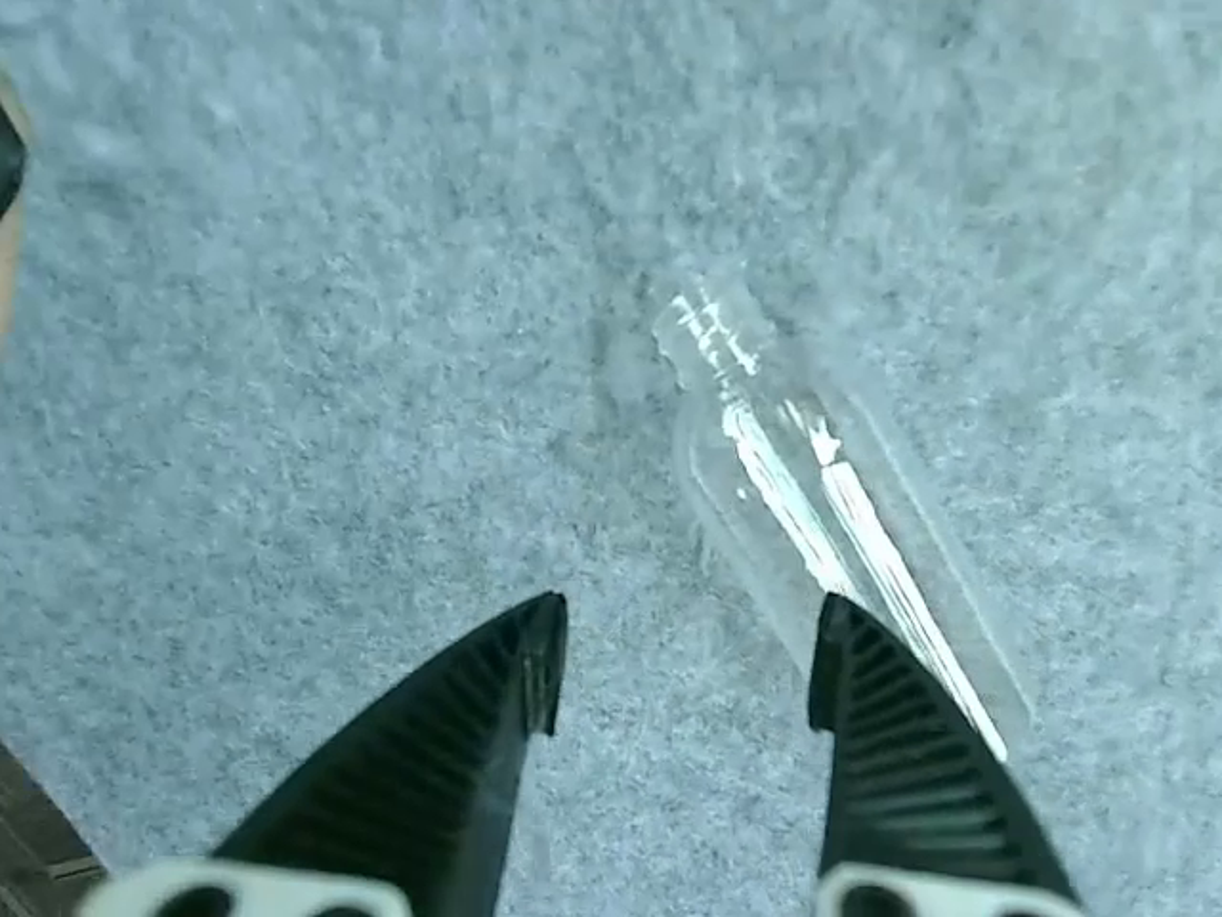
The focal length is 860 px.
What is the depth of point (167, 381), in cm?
17.3
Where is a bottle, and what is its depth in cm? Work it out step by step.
Position in the image: (799, 488)
Endpoints: (746, 590), (911, 473)
Apparent span = √((911 − 746)² + (590 − 473)²) = 202 px
Actual span ≈ 4.5 cm
Depth = focal length × actual span ÷ apparent span = 860 × 4.5 ÷ 202 = 19.2 cm
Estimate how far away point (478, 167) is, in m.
0.158
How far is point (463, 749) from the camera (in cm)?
9.5
